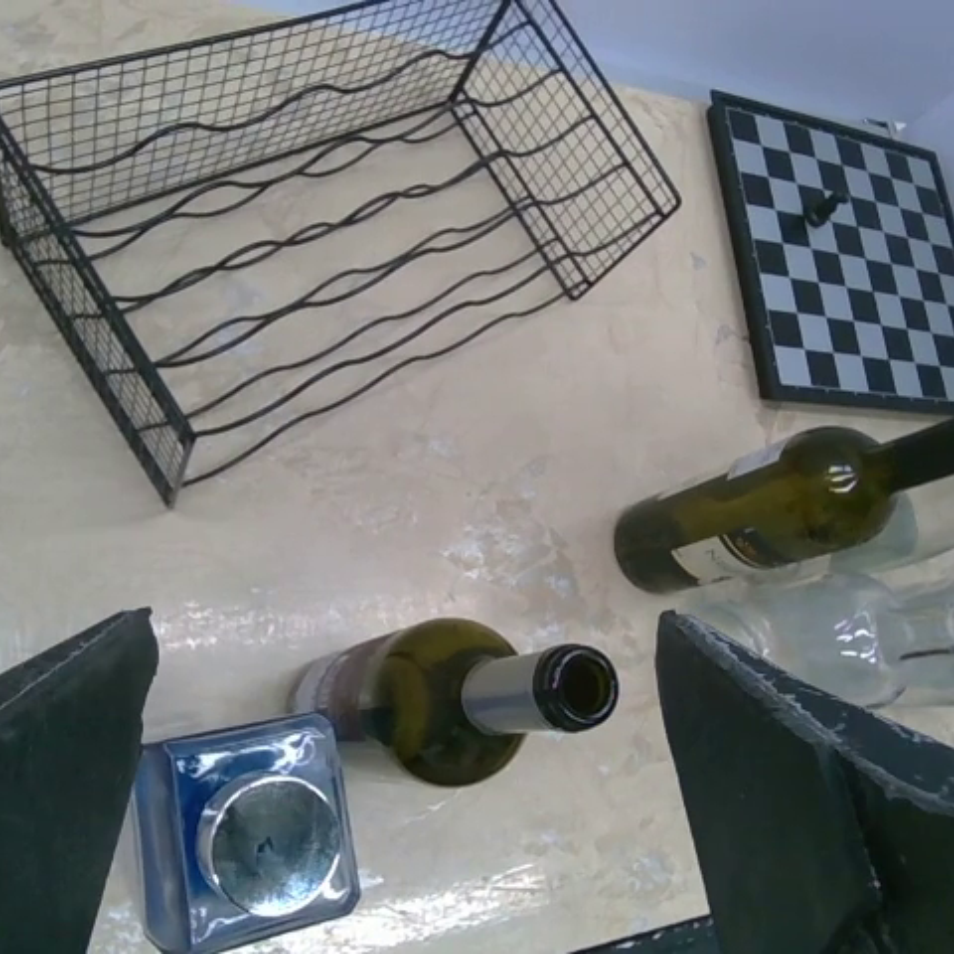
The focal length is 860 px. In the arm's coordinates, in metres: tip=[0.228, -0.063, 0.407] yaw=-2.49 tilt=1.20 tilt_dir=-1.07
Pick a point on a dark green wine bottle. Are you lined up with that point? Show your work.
Dark green wine bottle: at (797, 505)
Going straight down, the gripper lands at: (169, 731)
Error right in the image: about 0.314 m
Error up in the image: about 0.124 m
Image right, in the arm's axes = (cos(yaw), sin(yaw)) = (cos(-2.49), sin(-2.49)) = (-0.795, -0.606)
Image up, in the arm's axes = (-sin(yaw), cos(yaw)) = (0.606, -0.795)
Move = error right * image right + error up * image up = 0.314 * (-0.795, -0.606) + 0.124 * (0.606, -0.795) = (-0.174, -0.289) m
New position = tip + move = (0.228, -0.063) + (-0.174, -0.289) = (0.054, -0.352) m
Distance to move = sqrt((-0.174)^2 + (-0.289)^2) = 0.337 m
Lined up (within 0.02 m)? 0.337 >= 0.02, so no
